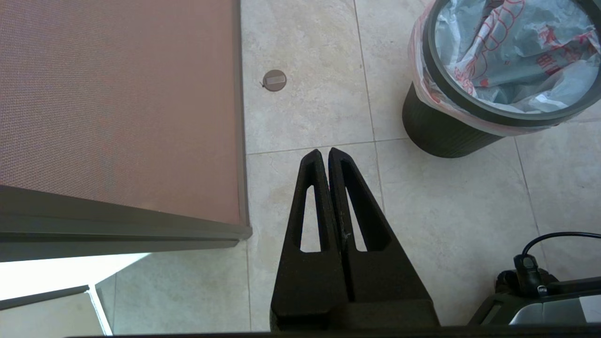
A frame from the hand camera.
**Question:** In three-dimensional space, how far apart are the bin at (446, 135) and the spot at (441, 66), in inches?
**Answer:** 6.8 in

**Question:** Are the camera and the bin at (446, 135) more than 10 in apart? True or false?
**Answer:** true

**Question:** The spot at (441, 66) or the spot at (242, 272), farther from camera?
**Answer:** the spot at (242, 272)

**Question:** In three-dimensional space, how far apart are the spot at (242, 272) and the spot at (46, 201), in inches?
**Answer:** 21.1 in

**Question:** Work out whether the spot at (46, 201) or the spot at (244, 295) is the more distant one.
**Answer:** the spot at (244, 295)

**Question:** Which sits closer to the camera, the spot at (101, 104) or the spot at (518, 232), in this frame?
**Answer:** the spot at (101, 104)

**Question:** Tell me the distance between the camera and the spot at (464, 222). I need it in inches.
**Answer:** 25.5 in

